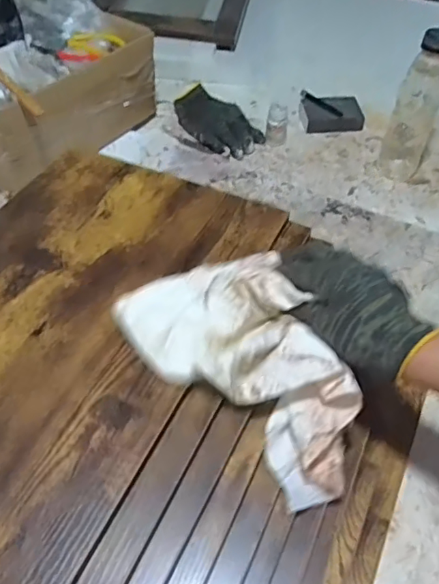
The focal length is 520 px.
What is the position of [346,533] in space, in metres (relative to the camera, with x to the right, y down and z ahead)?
(0.110, 0.209, 0.429)

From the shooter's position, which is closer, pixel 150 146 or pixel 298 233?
pixel 298 233

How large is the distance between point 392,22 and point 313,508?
1.054m

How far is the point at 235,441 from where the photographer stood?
1.368ft

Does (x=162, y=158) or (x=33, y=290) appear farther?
(x=162, y=158)

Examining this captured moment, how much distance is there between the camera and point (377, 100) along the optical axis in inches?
37.20

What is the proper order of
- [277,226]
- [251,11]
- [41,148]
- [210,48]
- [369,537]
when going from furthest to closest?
1. [251,11]
2. [210,48]
3. [41,148]
4. [277,226]
5. [369,537]

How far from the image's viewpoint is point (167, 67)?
1049 mm

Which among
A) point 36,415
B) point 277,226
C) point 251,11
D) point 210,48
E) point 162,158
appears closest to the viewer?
point 36,415

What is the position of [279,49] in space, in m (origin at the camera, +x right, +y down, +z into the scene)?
(0.120, -0.477, 1.087)

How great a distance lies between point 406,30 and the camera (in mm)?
1085

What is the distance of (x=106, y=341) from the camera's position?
442mm

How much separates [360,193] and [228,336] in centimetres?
47.4

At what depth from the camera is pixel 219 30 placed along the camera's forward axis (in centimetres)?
106.6

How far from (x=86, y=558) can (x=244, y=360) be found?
185 mm

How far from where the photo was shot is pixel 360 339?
1.339 feet

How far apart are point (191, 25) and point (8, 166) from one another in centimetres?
54.9

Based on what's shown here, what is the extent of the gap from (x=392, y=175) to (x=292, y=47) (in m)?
0.402

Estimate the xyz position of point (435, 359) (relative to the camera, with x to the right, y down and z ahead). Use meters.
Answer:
(0.163, 0.052, 0.387)

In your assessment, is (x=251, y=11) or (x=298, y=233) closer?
(x=298, y=233)

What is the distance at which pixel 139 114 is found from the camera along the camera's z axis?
911mm

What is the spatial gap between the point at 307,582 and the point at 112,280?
1.017 ft

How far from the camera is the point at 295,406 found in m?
0.432
